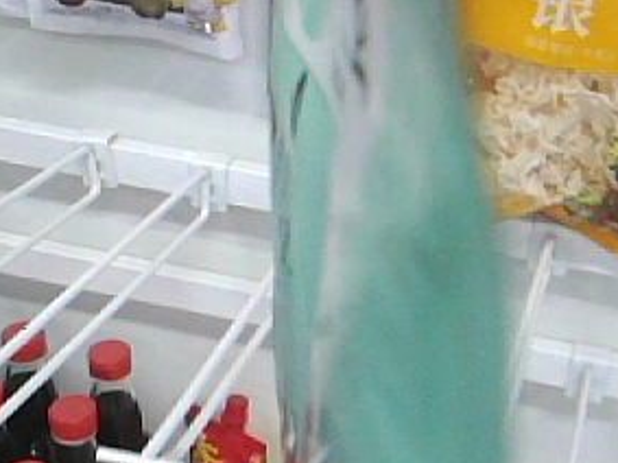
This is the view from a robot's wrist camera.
- I'd like to know which is nearer the camera: point (352, 138) or point (123, 49).
A) point (123, 49)
B) point (352, 138)
- B)
- How much distance separates the camera from point (127, 370)?
A) 453 millimetres
B) 794 millimetres
C) 1393 millimetres
- B)
- Which of point (309, 282) and point (608, 370) is at the greater distance from the camera?
A) point (608, 370)
B) point (309, 282)
- A)
- What is the direct line distance between point (352, 138) and point (490, 271)?
- 16 millimetres
- What's the as-the-crow-flies distance from point (472, 245) to point (309, 282)?
- 20 millimetres
